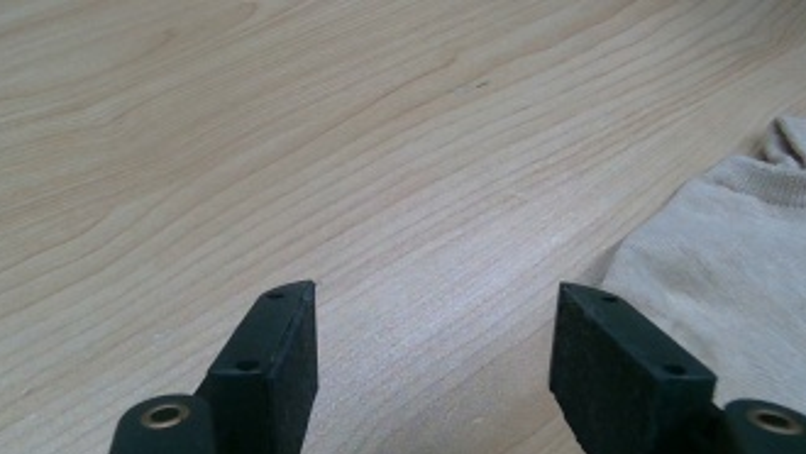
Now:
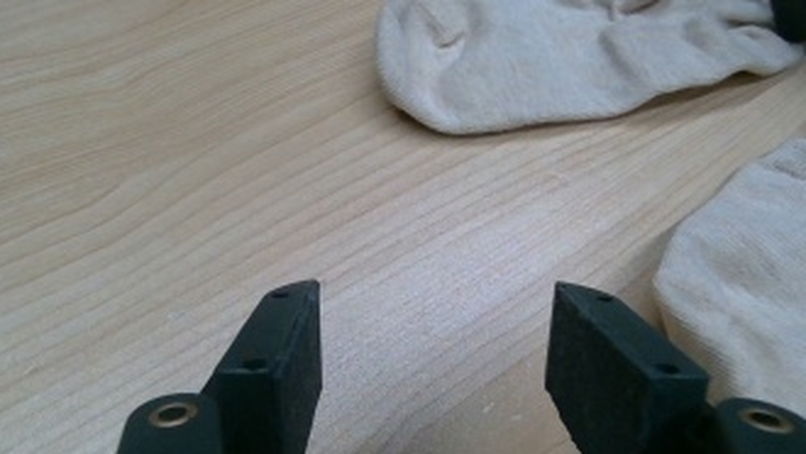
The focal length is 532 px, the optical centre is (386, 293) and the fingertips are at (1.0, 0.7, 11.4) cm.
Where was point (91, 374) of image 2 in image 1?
[84, 393]
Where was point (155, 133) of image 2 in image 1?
[140, 165]
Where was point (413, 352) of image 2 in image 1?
[383, 363]
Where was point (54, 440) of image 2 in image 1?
out of view
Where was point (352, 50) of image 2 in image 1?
[325, 82]
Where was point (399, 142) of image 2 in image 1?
[369, 168]
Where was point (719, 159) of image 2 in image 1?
[666, 175]
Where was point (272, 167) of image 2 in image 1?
[250, 194]
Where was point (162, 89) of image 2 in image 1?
[147, 123]
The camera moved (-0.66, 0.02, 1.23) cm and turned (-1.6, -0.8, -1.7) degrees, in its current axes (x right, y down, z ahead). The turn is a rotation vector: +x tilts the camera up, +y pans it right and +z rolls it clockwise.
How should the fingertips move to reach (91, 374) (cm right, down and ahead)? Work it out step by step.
Same point in image 1: (84, 393)
Lens distortion: small
Without the rotation = (84, 393) rotated by (1.6, 0.8, 1.7) degrees = (93, 368)
Shift in y = 368 - 374 = -6 px, too small to triangulate
Estimated depth ≈ 13.8 cm
Right of the camera = (x - centre x) × depth / focal length = (91 - 386) × 13.8 / 532 = -7.7 cm
Down from the camera = (y - centre y) × depth / focal length = (374 - 293) × 13.8 / 532 = 2.1 cm
Offset = (right, down, depth) - fingertips = (-7.7, 2.1, 13.8) - (1.0, 0.7, 11.4) = (-8.7, 1.4, 2.4) cm
Between the fingers? no
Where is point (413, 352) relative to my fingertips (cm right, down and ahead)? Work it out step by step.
Same point in image 1: (383, 363)
Lens distortion: small
Without the rotation = (383, 363) rotated by (1.6, 0.8, 1.7) degrees = (389, 348)
Shift in x = 389 - 413 = -24 px
Pixels from centre = 389 - 386 = 3 px
Depth = (focal length × move right - pixels from centre × move ahead) / shift = (532 × (-0.66) - 3 × 1.23) / (-24) = (-351.12 - 3.69) / (-24) = -354.81 / (-24) = 14.8 cm
Right of the camera = (x - centre x) × depth / focal length = (413 - 386) × 14.8 / 532 = 0.8 cm
Down from the camera = (y - centre y) × depth / focal length = (352 - 293) × 14.8 / 532 = 1.6 cm
Offset = (right, down, depth) - fingertips = (0.8, 1.6, 14.8) - (1.0, 0.7, 11.4) = (-0.2, 0.9, 3.4) cm
Between the fingers? no
